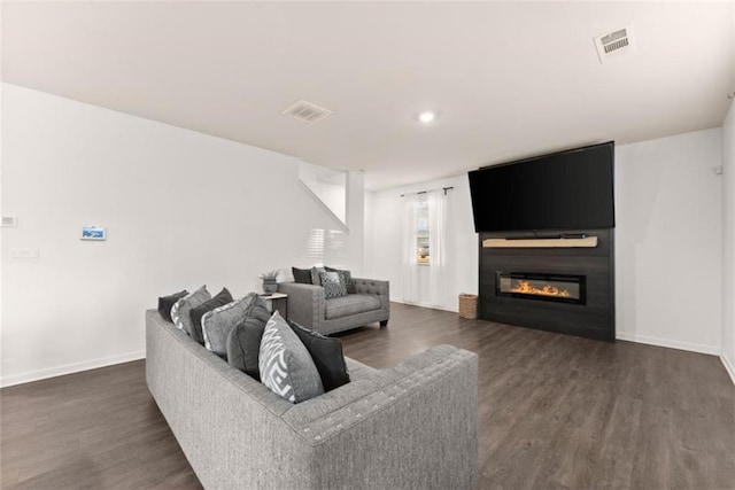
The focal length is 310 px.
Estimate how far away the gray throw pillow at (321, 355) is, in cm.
120.8
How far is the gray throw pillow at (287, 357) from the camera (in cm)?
105.7
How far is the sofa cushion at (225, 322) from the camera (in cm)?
151.2
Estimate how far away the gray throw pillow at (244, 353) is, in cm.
126.7
